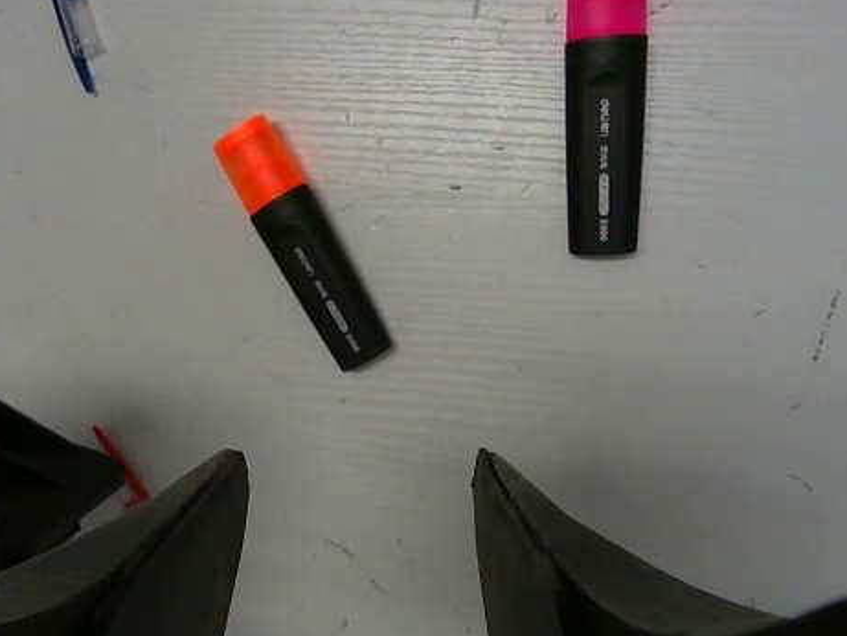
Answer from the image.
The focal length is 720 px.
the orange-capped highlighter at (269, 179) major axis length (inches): 4.1
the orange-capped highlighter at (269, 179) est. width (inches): 1.0
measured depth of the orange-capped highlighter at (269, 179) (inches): 11.1
